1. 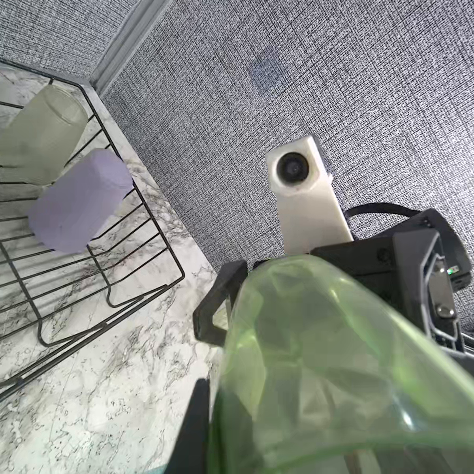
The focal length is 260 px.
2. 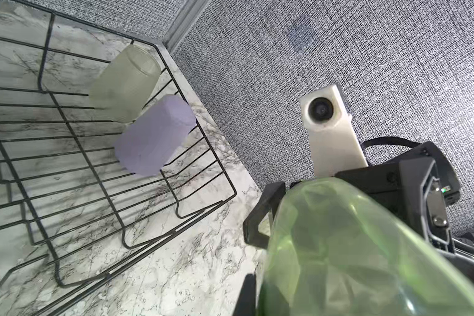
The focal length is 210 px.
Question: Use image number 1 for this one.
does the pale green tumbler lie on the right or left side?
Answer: Left.

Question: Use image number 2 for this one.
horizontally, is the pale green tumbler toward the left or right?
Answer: Left.

